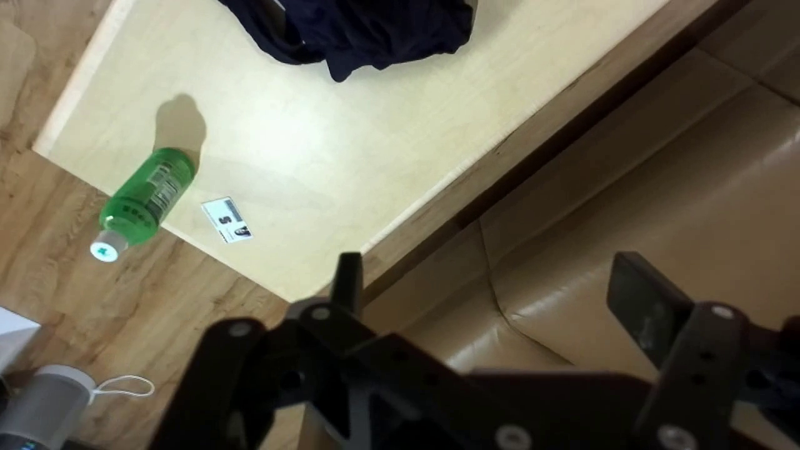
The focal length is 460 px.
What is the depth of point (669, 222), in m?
0.754
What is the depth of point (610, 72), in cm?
105.1
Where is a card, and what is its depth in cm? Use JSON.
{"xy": [226, 220], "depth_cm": 77.7}
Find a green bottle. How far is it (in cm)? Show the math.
Pixel: (147, 194)
Edge pixels: (120, 187), (160, 224)
Size in pixels = sqrt((160 - 120)^2 + (224 - 187)^2) = 54 px
Actual size: about 6.9 cm
Distance from the camera = focal length * actual size / size in pixels = 460 * 6.9 / 54 = 58.8 cm
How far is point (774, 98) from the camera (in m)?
0.698
